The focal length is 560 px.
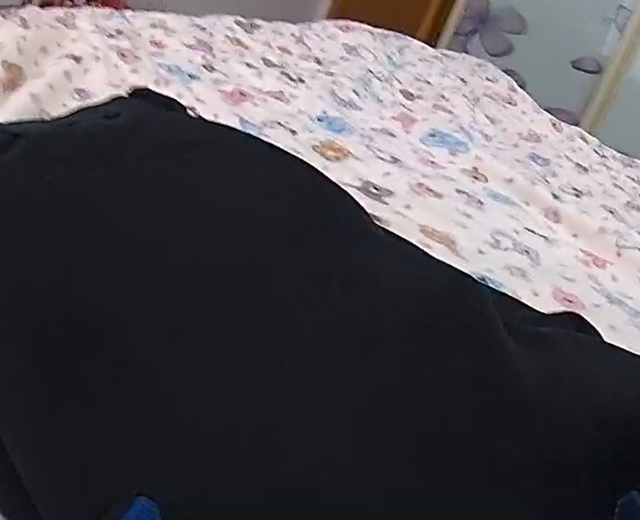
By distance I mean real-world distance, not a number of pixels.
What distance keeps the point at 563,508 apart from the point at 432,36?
2.376m

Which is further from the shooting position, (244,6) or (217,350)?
(244,6)

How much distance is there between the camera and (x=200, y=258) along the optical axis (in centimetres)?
18.7

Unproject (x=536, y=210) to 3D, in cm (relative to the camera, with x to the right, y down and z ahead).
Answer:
(19.3, -4.9, 47.0)

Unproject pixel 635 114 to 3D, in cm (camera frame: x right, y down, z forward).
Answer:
(114.2, -58.5, 177.7)

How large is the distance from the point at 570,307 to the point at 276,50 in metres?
0.483

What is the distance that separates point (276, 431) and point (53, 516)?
2.46 inches

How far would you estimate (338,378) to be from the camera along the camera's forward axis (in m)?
0.156

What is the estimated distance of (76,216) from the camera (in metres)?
0.192

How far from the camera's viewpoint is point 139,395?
140mm

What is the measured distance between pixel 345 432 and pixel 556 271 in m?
0.276

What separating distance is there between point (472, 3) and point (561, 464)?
7.670ft

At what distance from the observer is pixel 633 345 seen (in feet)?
0.979

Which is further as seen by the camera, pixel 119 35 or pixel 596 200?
pixel 596 200

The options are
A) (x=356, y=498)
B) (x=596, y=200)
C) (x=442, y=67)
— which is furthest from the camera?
(x=442, y=67)

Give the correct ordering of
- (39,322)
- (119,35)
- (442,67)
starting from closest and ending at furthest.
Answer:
(39,322) < (119,35) < (442,67)

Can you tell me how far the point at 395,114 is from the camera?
593 millimetres

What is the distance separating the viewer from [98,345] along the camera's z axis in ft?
0.491

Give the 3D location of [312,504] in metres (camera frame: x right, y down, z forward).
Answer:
(-0.003, 0.058, 0.124)

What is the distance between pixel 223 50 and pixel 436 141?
0.257 meters

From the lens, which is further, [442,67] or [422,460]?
[442,67]

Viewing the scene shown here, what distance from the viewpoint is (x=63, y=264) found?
0.171m

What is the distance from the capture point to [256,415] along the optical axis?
14.2 centimetres
